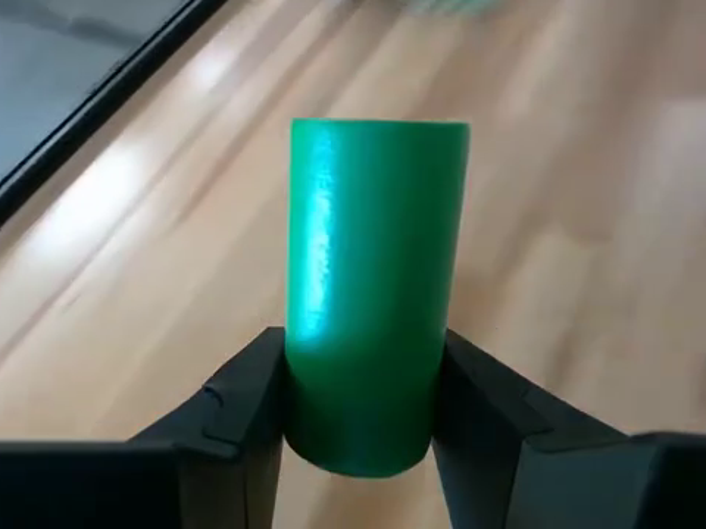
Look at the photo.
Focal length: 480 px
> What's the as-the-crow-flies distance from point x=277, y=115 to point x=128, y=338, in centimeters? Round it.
22 centimeters.
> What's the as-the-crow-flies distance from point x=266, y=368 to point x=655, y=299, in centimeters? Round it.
28 centimeters.
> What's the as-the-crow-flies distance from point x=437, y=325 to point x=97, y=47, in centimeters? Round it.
259 centimeters.
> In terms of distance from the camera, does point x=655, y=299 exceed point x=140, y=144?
No.
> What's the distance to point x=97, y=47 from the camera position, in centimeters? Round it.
213 centimeters.
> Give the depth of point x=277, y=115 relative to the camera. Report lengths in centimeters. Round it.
40 centimeters.
